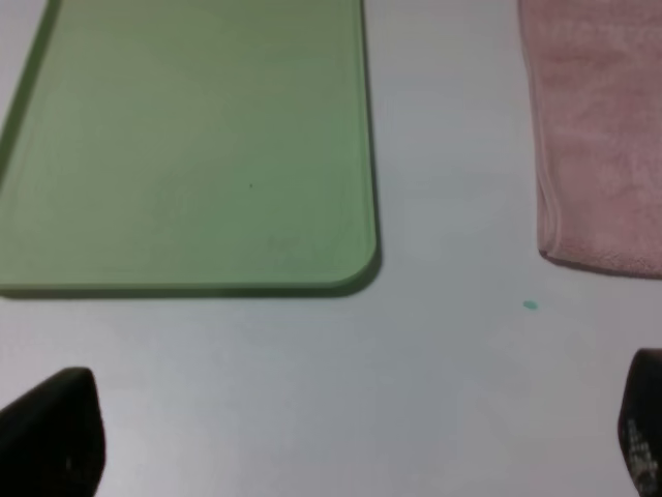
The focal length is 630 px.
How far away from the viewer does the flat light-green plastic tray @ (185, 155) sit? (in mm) Its depth is about 457 millimetres.
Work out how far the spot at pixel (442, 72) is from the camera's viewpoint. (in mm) Somewhere near 518 millimetres.
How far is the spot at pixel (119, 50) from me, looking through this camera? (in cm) The camera is 51.3 centimetres from the spot at pixel (119, 50).
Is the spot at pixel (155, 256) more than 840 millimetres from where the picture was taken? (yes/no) No
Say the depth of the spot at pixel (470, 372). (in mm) I'd estimate 379 millimetres.
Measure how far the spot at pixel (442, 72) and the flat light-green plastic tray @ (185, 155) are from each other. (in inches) That's roughly 8.6 inches.
